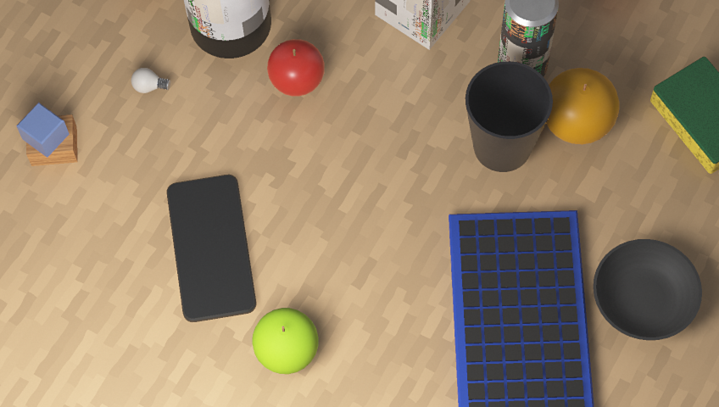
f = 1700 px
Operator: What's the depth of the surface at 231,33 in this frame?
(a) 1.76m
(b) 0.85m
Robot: a
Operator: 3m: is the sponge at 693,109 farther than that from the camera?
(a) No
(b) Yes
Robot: a
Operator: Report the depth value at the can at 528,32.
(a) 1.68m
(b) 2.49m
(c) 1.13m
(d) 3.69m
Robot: a
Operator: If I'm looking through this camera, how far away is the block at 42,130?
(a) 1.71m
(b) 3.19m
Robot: a
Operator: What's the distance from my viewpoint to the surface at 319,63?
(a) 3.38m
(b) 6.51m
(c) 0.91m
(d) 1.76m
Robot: d
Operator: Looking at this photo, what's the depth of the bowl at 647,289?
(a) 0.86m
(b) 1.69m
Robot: b
